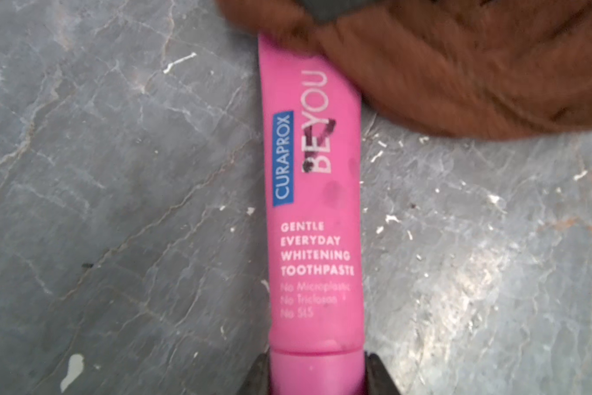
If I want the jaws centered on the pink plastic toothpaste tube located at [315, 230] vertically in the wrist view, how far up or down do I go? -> up by 1.6in
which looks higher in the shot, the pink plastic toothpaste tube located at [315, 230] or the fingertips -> the pink plastic toothpaste tube located at [315, 230]
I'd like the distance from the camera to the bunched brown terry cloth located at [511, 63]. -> around 4.7in
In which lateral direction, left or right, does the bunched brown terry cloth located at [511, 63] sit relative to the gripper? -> right
